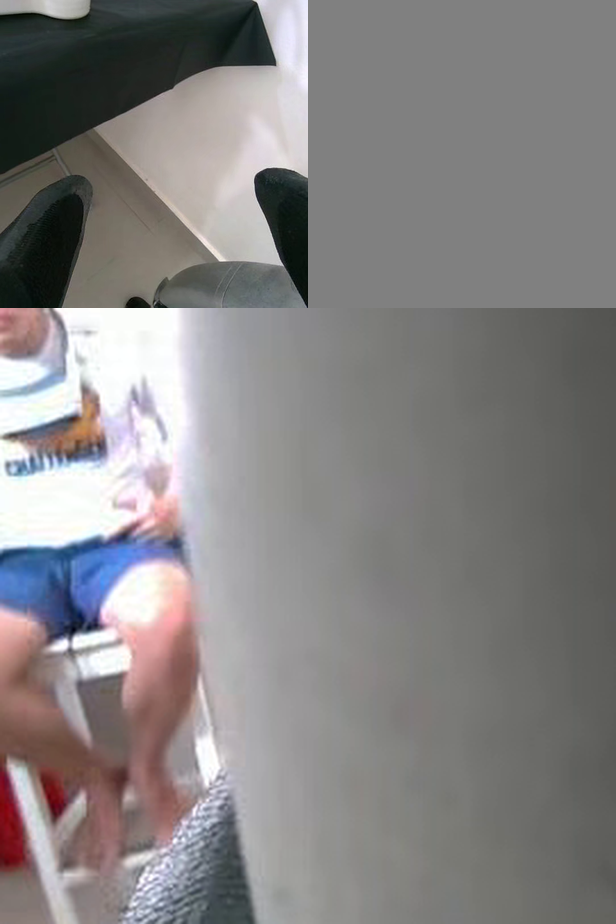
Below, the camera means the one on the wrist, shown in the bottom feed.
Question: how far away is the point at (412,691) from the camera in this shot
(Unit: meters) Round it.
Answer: 0.05 meters

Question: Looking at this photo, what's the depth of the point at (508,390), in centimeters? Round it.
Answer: 4 centimeters

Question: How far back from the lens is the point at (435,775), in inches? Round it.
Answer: 2 inches

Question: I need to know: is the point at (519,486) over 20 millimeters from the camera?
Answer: yes

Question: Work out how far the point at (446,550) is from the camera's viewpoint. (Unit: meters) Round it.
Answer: 0.05 meters

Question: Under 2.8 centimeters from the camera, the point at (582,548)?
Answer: no

